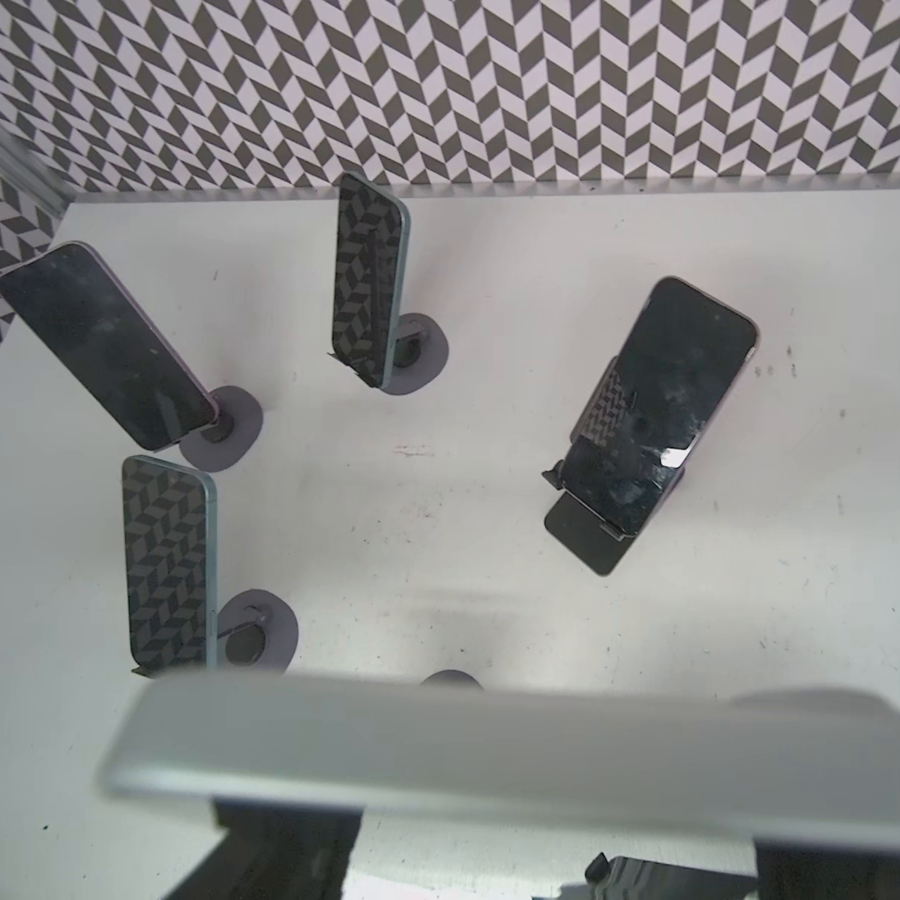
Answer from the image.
How wide does the hand have to open to take the dark phone at (692, 342)? Answer in cm. Round it. Return JSON. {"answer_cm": 7}
If I drew a straight line from the dark phone at (692, 342) to the grey stand at (417, 329), how long would it be? Answer in cm. Round it. Return JSON. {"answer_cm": 30}
